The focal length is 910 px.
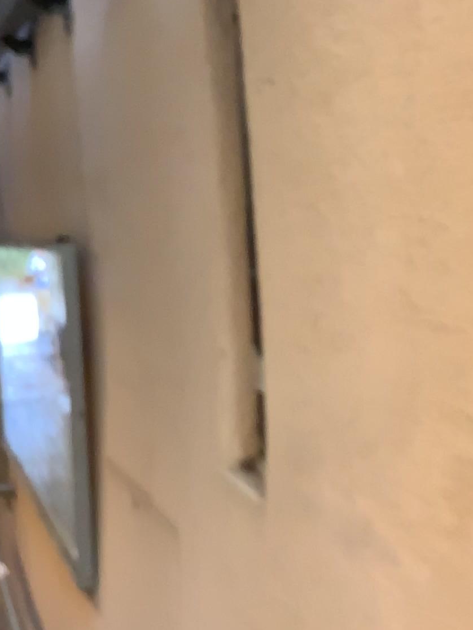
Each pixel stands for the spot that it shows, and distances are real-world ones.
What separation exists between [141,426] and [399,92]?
4.07 ft

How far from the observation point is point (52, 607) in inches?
122

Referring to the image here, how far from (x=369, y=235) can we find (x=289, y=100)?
248 millimetres

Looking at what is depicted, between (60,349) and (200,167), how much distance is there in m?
1.19

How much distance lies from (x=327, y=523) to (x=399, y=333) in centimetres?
30

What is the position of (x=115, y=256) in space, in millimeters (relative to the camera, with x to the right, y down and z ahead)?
(-280, -135, 2113)

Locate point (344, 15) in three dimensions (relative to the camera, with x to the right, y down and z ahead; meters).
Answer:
(0.11, -0.32, 0.95)

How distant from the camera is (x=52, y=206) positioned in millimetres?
2794

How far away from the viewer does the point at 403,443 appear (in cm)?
92

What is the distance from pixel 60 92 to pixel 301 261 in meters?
1.64

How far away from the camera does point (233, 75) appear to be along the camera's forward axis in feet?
4.61

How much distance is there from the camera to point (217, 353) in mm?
1490

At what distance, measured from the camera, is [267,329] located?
1265mm

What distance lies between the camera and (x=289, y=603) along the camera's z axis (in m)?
1.24

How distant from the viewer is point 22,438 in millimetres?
3266

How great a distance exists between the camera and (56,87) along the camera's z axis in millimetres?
2599

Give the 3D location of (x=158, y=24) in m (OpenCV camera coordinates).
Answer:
(-0.14, -0.53, 1.64)

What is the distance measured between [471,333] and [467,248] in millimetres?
73
